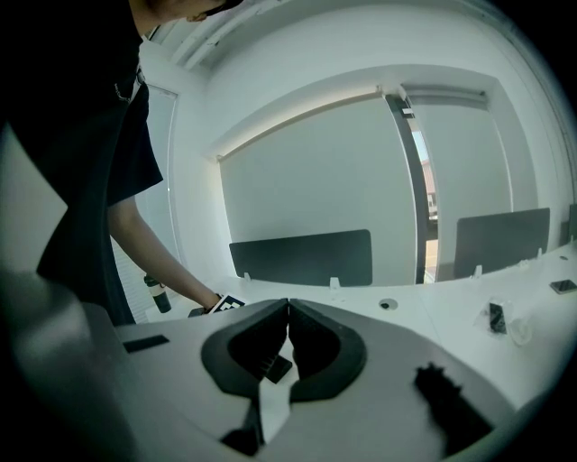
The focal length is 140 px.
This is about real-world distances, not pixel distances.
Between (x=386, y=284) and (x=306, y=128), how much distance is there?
3.176 feet

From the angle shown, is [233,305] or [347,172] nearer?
[233,305]

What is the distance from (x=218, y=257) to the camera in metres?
0.971

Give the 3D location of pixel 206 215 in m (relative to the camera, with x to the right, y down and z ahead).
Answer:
(-0.614, -0.106, 0.921)

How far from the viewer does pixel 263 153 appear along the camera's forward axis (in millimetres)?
792

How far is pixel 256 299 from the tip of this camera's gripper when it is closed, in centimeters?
57.6

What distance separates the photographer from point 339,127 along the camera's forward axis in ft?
1.914

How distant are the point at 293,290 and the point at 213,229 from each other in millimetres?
743

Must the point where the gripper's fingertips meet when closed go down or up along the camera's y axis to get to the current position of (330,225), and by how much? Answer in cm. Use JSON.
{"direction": "up", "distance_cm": 7.6}

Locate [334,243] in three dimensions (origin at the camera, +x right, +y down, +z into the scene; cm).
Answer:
(18.8, 5.7, 54.4)

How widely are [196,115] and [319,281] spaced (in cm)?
152.8

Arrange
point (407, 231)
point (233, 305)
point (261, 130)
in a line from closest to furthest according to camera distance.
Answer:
point (233, 305) → point (407, 231) → point (261, 130)

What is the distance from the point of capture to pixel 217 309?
0.765 feet

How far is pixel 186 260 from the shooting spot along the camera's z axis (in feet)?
2.519

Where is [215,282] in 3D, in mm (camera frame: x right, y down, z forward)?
(-505, 363, 824)

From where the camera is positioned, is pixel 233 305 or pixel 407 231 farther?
pixel 407 231

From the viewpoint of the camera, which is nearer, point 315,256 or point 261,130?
point 315,256

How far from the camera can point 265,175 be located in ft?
2.660

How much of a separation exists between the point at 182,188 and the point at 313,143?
88.6cm

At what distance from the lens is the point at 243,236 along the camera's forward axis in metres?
0.973

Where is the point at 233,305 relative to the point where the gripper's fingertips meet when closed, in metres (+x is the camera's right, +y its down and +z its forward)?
(-0.106, 0.100, 0.135)

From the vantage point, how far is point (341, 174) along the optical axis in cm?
62.6

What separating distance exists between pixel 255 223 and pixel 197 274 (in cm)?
55.0

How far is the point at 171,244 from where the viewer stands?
0.708m

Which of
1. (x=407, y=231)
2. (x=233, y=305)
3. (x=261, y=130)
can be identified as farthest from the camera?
(x=261, y=130)

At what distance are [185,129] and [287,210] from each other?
1.022 metres

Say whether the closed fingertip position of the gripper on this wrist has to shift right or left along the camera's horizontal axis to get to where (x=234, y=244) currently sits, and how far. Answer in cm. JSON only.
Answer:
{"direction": "left", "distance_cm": 33.8}
